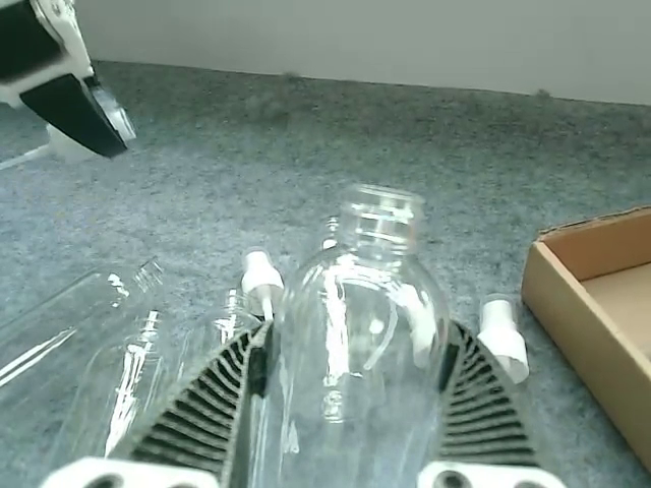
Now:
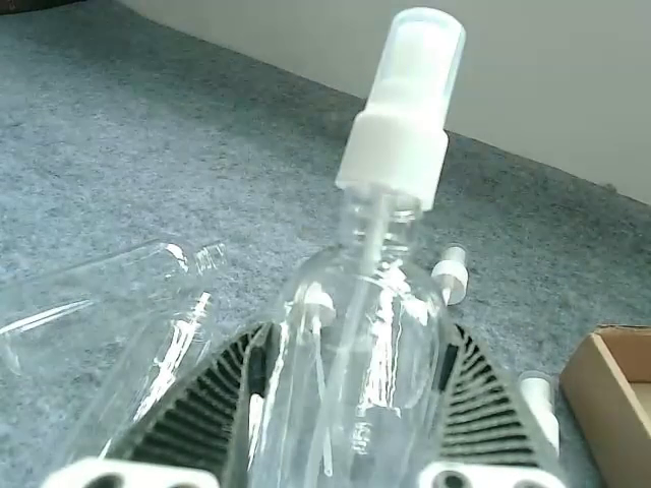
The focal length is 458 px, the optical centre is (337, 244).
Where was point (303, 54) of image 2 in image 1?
[212, 47]
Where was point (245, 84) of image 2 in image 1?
[162, 94]
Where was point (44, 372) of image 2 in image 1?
[14, 432]
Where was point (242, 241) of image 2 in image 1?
[186, 249]
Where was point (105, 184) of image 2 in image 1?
[39, 232]
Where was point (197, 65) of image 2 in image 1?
[110, 88]
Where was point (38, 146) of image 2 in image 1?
out of view
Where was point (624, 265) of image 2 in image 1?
[569, 166]
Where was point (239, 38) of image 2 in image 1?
[145, 49]
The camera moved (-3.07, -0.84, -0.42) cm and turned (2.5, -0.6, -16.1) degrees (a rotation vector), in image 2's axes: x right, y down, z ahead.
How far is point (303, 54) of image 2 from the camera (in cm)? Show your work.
Same point in image 1: (212, 47)
Lens distortion: small
Corrected for the turn = (212, 47) rotated by (-2.5, 0.6, 16.1) degrees = (275, 45)
Parallax in x = 275 - 303 = -28 px
Pixels from centre = 275 - 337 = -62 px
Depth = (focal length * move right - pixels from centre * move ahead) / parallax = (458 * (-3.07) - (-62) * (-0.42)) / (-28) = (-1406.06 - 26.04) / (-28) = -1432.1 / (-28) = 51.1 cm
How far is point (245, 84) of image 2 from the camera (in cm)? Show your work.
Same point in image 1: (162, 94)
Lens distortion: small
Corrected for the turn = (162, 94) rotated by (-2.5, 0.6, 16.1) degrees = (215, 75)
Parallax in x = 215 - 245 = -30 px
Pixels from centre = 215 - 337 = -122 px
Depth = (focal length * move right - pixels from centre * move ahead) / parallax = (458 * (-3.07) - (-122) * (-0.42)) / (-30) = (-1406.06 - 51.24) / (-30) = -1457.3 / (-30) = 48.6 cm
